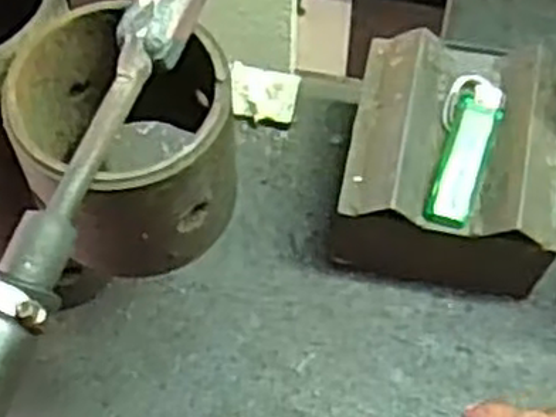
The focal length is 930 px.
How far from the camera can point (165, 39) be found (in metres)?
0.353

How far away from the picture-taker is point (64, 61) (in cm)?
39.3

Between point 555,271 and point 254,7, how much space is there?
34.0 centimetres

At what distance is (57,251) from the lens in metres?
0.319

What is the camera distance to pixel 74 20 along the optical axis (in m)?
0.383

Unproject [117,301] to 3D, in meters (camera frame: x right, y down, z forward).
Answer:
(-0.100, 0.057, 0.571)

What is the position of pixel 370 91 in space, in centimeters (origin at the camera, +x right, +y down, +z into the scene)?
(5.2, -6.6, 54.8)

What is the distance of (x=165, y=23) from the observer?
0.353 metres

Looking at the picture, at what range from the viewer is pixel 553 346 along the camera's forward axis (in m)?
0.557

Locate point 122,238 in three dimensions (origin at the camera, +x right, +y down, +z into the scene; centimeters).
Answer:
(-6.3, 1.2, 37.4)

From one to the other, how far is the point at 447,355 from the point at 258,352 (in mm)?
111

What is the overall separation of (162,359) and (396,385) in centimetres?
13.9

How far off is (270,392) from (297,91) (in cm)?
20.3

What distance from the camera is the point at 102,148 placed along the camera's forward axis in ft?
1.114

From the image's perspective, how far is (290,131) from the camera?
2.053 ft

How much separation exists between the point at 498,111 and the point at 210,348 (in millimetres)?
211

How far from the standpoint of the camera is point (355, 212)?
1.680 ft

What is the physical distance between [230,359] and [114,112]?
9.49 inches
